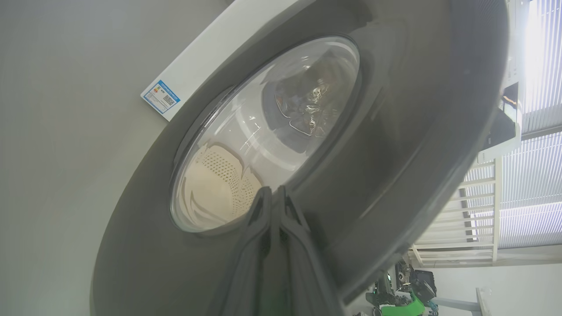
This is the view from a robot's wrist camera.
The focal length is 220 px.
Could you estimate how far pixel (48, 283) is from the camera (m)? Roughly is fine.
about 0.38 m

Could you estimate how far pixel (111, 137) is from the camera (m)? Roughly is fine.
about 0.55 m

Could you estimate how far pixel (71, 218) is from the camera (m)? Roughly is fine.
about 0.46 m

